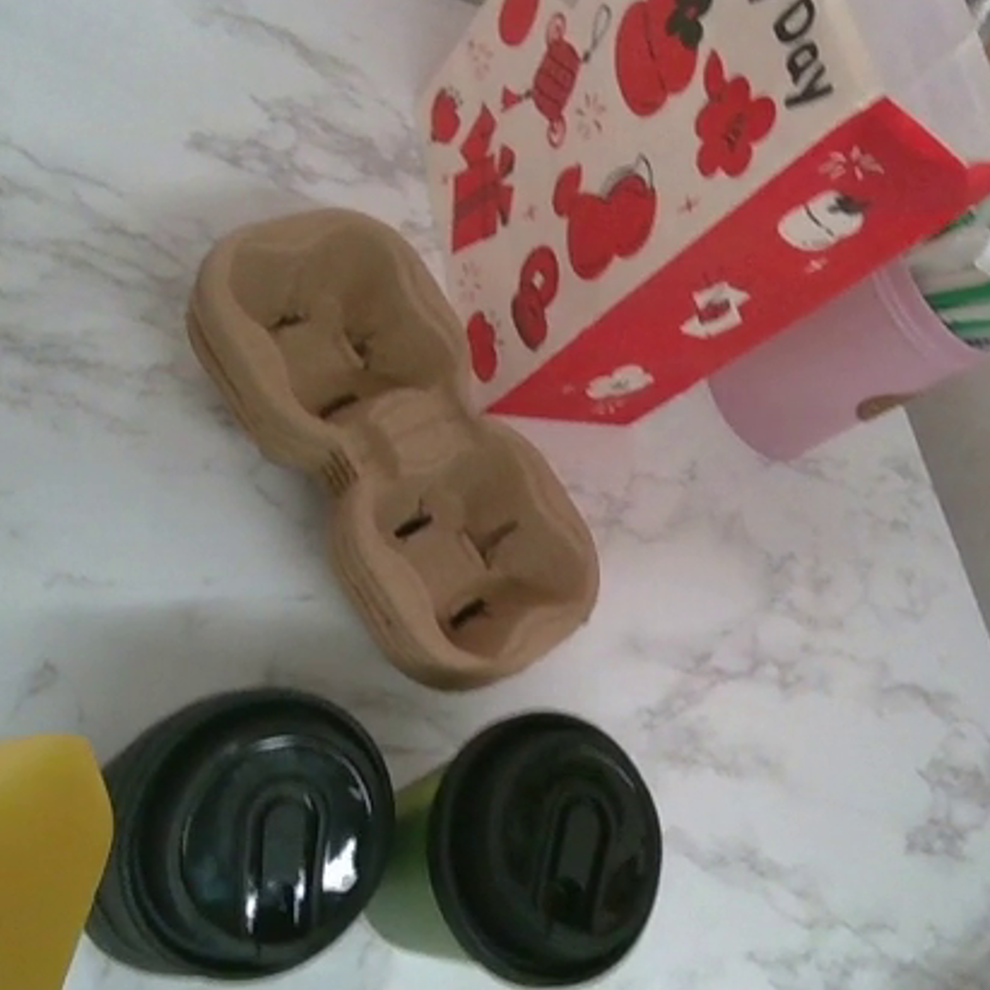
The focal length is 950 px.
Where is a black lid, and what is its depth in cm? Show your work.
Position in the image: (543, 822)
Opposite edges: (545, 714), (545, 983)
Size in pixels = 983 - 714 = 269 px
Physical size ~ 8.5 cm
Distance from the camera = focal length * physical size / size in pixels = 950 * 8.5 / 269 = 30.0 cm
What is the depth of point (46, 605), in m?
0.35
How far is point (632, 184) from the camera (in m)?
0.41
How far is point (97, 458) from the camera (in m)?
0.38
